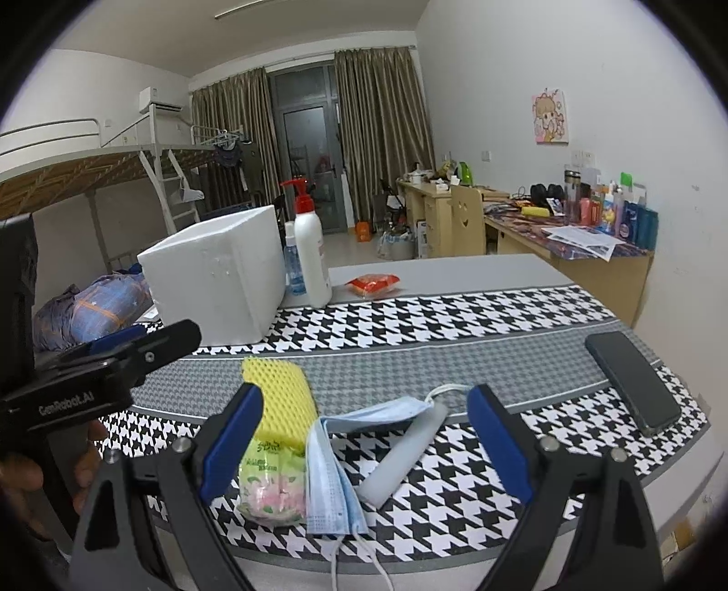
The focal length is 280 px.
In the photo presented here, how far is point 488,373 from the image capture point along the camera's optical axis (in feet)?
0.889

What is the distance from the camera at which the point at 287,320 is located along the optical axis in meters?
0.417

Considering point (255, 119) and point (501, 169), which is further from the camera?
point (255, 119)

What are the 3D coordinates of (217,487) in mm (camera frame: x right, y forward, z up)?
(-46, 65, -55)

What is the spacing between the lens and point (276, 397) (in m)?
0.229

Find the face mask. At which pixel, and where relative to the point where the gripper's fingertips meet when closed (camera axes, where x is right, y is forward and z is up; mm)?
[332, 468], offset (-22, 29, -66)

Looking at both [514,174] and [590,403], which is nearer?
[590,403]

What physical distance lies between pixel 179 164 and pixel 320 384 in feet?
11.246

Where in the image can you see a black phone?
(633, 382)

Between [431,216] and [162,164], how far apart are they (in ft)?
8.283

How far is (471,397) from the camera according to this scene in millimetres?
109

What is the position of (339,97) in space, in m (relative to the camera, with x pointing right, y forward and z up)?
(-0.339, 2.967, 2.865)

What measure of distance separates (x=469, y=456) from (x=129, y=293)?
1651 millimetres

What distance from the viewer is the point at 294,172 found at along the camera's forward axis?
3.619 meters

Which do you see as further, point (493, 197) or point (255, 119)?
point (255, 119)

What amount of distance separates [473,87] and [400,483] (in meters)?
2.676

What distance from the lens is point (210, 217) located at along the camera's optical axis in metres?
3.184

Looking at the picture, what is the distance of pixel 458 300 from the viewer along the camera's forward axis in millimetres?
413

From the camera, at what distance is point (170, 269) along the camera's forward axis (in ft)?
1.007

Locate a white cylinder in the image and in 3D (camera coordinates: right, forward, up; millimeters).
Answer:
(405, 455), at (31, 192, -112)

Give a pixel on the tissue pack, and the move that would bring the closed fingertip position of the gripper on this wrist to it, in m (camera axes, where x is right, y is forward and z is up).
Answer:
(273,478), offset (-0.067, 0.040, -0.086)
